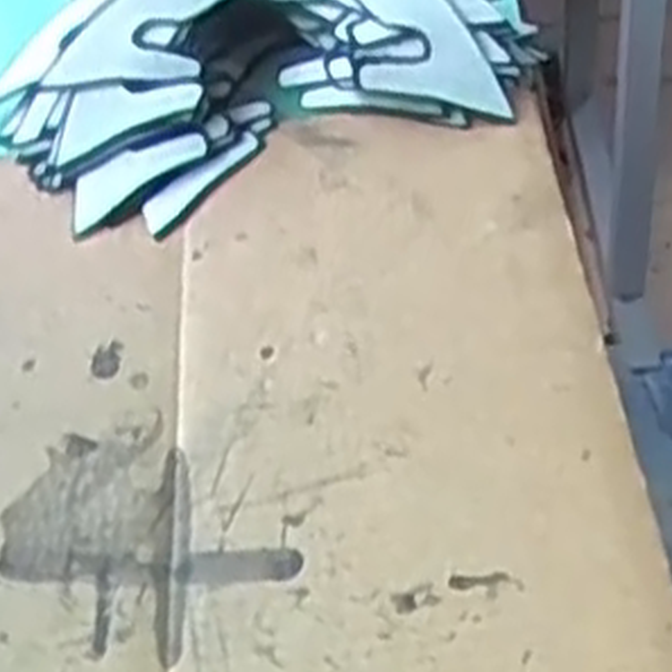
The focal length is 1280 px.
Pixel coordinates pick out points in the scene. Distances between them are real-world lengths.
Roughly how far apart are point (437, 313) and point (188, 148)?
0.183 meters

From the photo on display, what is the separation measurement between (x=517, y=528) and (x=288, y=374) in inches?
5.46

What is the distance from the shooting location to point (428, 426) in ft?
1.859

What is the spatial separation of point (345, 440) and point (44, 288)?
19.3cm

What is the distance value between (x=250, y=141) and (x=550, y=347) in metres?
0.233

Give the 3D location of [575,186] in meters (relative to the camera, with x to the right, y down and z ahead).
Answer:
(0.354, -0.220, 1.859)

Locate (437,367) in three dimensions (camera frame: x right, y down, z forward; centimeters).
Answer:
(4.7, 1.5, 59.0)

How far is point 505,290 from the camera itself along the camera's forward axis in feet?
2.032

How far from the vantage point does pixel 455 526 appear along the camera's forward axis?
0.525 meters

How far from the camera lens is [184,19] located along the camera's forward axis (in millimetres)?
742

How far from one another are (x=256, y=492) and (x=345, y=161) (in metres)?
0.222

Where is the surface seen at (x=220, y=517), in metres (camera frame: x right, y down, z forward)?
(-0.048, 0.076, 0.549)

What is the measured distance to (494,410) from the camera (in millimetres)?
567

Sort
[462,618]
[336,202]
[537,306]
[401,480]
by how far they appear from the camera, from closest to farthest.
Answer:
[462,618] → [401,480] → [537,306] → [336,202]

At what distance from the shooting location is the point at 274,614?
51.0 centimetres

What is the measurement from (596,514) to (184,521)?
17.3 cm

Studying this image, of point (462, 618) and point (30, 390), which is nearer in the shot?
point (462, 618)

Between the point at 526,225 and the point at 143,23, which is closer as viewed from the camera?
the point at 526,225

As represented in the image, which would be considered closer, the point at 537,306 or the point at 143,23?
the point at 537,306

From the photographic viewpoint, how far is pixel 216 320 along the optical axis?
0.637m

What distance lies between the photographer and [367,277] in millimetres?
634

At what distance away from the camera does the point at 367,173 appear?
69.3 centimetres

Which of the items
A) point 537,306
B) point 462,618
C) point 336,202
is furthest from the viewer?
point 336,202
